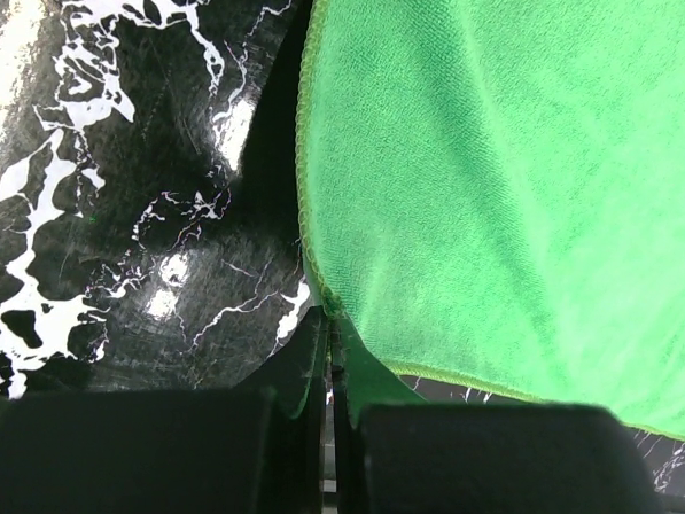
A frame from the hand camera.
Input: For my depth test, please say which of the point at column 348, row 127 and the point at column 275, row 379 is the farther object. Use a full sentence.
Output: Of the two, the point at column 348, row 127 and the point at column 275, row 379, the farther is the point at column 348, row 127.
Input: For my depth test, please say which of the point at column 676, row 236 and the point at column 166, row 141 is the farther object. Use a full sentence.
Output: Of the two, the point at column 676, row 236 and the point at column 166, row 141, the farther is the point at column 676, row 236.
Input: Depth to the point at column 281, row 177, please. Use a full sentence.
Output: The scene depth at the point at column 281, row 177 is 17.5cm.
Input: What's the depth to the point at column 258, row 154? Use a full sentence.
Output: The range from the camera to the point at column 258, row 154 is 16.8cm.
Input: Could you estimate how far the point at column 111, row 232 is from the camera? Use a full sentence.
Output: The distance from the camera to the point at column 111, row 232 is 15.9cm.
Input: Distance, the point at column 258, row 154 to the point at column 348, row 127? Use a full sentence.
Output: The point at column 258, row 154 and the point at column 348, row 127 are 3.5cm apart.
